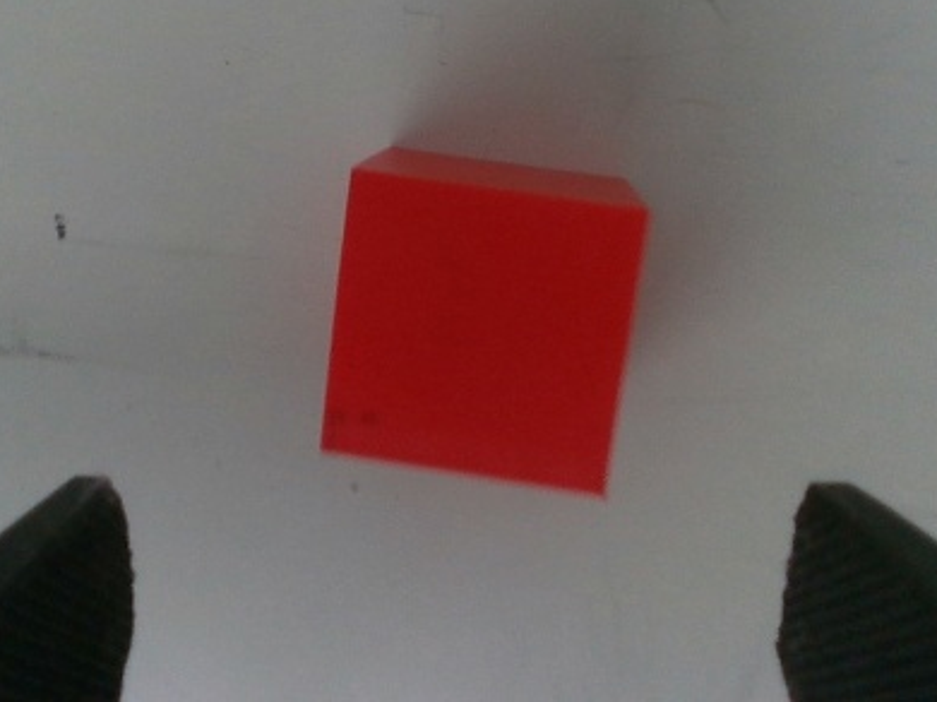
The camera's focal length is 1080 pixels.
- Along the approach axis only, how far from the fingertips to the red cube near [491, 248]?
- Looks like 2.5 inches.
